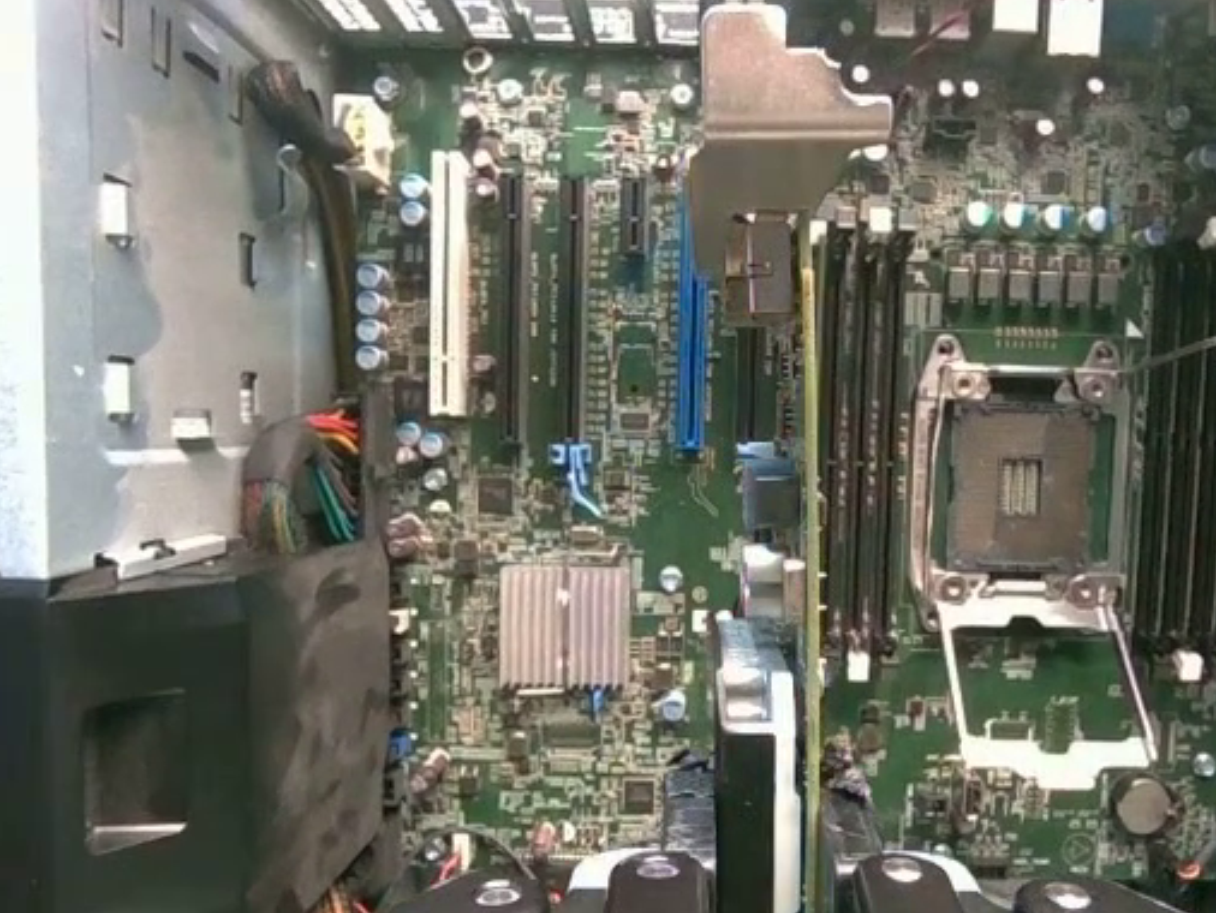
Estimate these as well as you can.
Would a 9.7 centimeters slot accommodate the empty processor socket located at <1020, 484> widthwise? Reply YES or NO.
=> YES.
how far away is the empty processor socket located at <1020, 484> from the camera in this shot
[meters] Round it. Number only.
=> 0.33
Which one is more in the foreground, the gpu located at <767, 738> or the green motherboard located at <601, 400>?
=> gpu
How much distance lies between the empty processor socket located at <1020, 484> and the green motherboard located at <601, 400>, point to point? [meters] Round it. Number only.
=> 0.15
